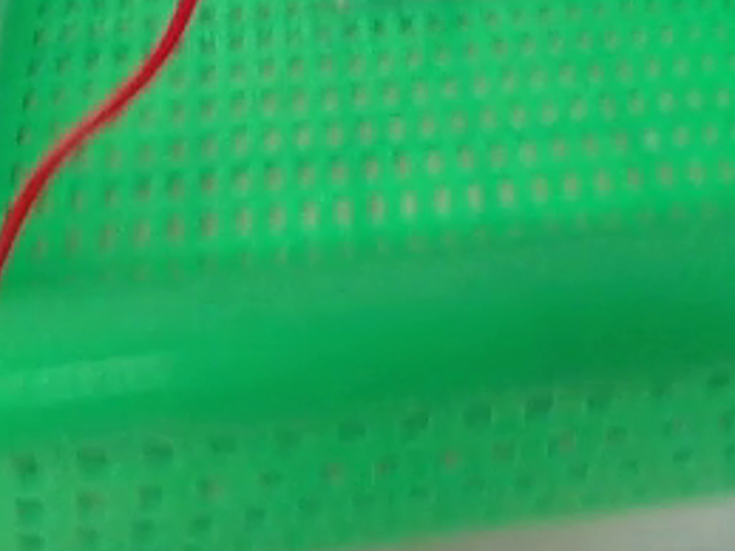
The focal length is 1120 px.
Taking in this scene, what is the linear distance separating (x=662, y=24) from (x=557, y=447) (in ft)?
0.48

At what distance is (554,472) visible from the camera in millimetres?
156

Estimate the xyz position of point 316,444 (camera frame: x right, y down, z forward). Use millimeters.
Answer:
(-6, 20, 135)

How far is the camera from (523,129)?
240mm

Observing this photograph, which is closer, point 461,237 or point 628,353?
point 628,353

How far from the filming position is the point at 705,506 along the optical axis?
0.592ft

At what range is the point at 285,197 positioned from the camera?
0.23 m

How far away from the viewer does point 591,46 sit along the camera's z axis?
0.842ft

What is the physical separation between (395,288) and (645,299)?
20 mm

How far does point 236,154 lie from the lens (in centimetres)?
24.1

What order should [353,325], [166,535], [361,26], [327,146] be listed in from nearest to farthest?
[353,325] → [166,535] → [327,146] → [361,26]

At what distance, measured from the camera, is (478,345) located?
89 mm

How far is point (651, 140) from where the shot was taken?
23.4cm

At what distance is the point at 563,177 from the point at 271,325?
0.499ft

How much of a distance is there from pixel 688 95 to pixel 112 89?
12.8 cm

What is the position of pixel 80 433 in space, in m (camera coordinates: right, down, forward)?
(-0.022, 0.013, 0.091)

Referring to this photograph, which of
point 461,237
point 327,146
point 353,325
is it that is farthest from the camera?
point 327,146

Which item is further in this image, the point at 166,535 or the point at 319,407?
the point at 166,535

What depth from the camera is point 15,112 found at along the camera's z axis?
0.26 m

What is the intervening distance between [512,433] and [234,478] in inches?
1.39

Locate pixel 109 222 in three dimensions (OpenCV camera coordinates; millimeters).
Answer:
(-51, -10, 230)

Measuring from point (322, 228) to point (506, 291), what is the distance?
13.9 centimetres

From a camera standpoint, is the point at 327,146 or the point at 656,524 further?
the point at 327,146
